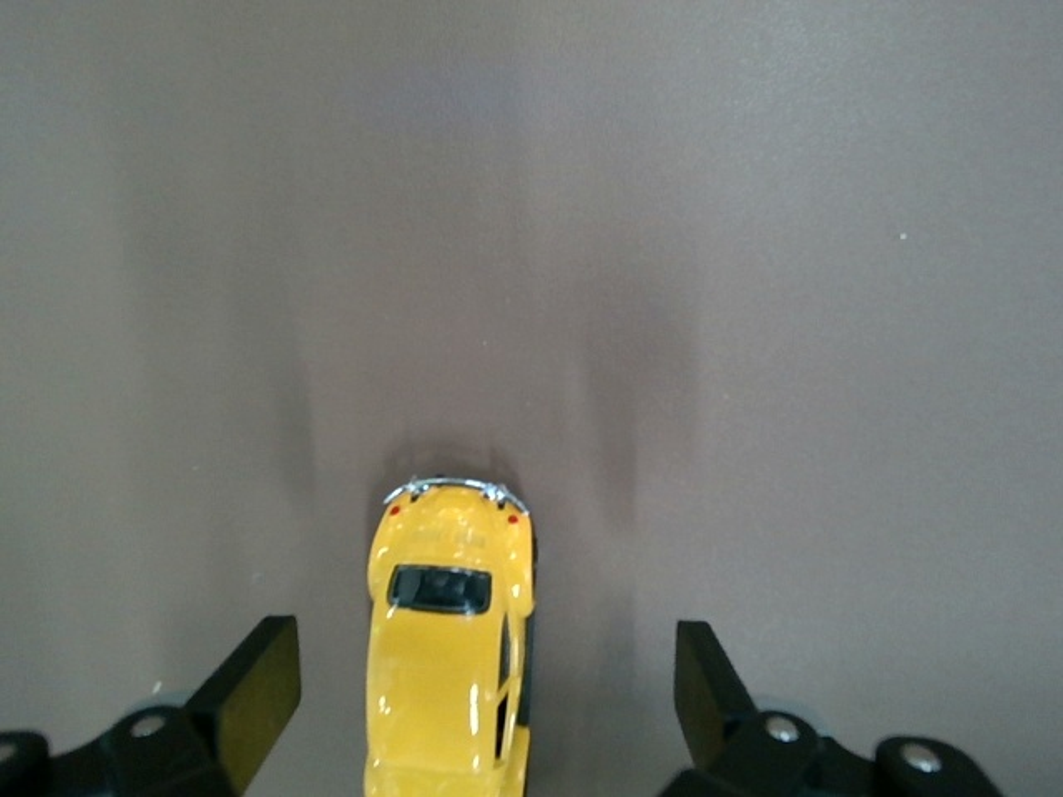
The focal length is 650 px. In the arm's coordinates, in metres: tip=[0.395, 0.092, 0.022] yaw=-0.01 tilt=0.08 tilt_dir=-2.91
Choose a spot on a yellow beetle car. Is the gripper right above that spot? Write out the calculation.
Yellow beetle car: at (449, 663)
Where the gripper would land: (493, 635)
Gap right in the image ≈ -0.009 m
Gap up in the image ≈ -0.002 m
Image right, in the arm's axes = (cos(yaw), sin(yaw)) = (cos(-0.01), sin(-0.01)) = (1.000, -0.010)
Image up, in the arm's axes = (-sin(yaw), cos(yaw)) = (0.010, 1.000)
Move = gap right × image right + gap up × image up = -0.009 × (1.000, -0.010) + (-0.002) × (0.010, 1.000) = (-0.009, -0.002) m
Goal = tip + move = (0.395, 0.092) + (-0.009, -0.002) = (0.386, 0.090) m
Length of the move = √((-0.009)² + (-0.002)²) = 0.009 m
Lined up (within 0.02 m)? 0.009 < 0.02, so yes
